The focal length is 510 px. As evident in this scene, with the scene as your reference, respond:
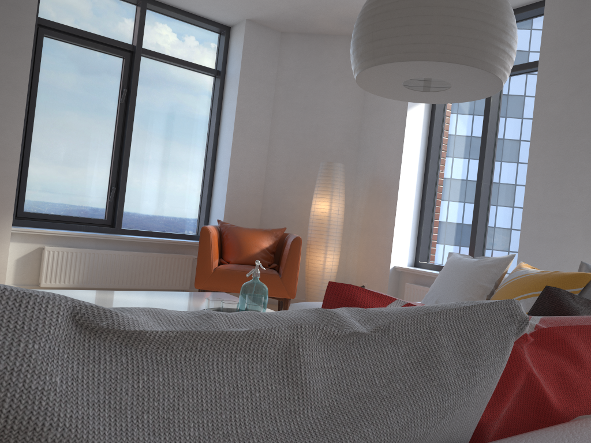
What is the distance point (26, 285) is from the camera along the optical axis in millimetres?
4486

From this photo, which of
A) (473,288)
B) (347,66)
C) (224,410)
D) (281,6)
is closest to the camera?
(224,410)

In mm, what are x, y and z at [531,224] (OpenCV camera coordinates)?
(1773, 24, 3840)

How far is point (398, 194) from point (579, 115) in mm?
1753

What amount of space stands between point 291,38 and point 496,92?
4128 millimetres

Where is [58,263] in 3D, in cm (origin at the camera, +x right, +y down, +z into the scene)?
(-210, 37, 453)

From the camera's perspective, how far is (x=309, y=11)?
5046 mm

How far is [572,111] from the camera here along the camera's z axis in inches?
145

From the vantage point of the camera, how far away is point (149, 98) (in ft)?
17.5

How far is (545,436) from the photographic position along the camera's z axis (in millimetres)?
457

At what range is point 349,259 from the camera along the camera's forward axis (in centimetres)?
545

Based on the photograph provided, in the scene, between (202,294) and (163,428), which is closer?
(163,428)

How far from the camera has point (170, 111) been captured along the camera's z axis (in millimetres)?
5482

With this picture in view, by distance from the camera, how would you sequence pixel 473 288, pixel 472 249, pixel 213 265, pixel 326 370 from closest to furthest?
pixel 326 370, pixel 473 288, pixel 213 265, pixel 472 249

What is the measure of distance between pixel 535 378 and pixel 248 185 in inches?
199

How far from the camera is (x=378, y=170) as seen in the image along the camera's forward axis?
17.1 ft

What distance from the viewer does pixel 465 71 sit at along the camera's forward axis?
1.72 meters

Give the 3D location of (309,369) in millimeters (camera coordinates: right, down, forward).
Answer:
(10, 104, 358)

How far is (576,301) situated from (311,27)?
5.18 m

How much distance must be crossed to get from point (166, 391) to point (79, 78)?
5.27 metres

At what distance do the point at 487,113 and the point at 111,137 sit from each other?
11.9 feet

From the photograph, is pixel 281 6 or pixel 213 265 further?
pixel 281 6

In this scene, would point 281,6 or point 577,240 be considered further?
point 281,6
